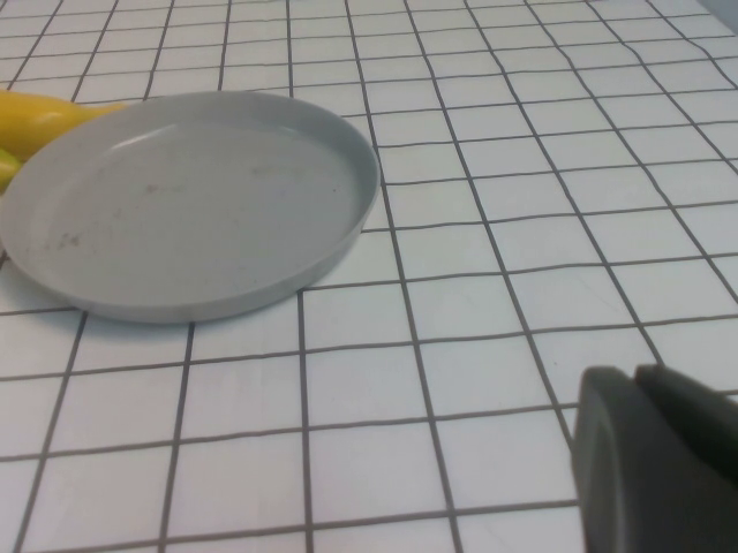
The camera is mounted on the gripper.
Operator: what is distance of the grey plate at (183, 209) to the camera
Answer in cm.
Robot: 37.3
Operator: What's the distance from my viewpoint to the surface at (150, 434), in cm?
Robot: 26.9
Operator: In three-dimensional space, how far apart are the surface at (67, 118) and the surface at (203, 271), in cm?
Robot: 15.0
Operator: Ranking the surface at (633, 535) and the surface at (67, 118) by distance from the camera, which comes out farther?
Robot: surface at (67, 118)
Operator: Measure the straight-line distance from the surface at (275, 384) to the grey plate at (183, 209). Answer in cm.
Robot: 13.3
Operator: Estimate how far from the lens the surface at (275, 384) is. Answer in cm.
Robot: 28.6
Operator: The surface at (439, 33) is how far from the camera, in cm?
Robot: 54.0
